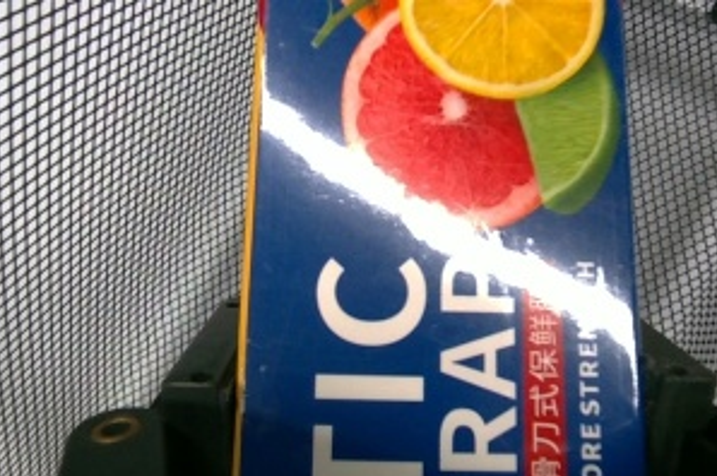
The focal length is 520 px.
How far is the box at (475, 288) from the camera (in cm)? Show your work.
True size: about 5.5 cm
Endpoints: (246, 288), (633, 288)
Apparent size = 633 - 246 = 387 px
Distance = focal length * true size / apparent size = 520 * 5.5 / 387 = 7.4 cm
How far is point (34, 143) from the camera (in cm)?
23.5
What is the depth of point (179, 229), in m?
0.219
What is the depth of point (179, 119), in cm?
22.5
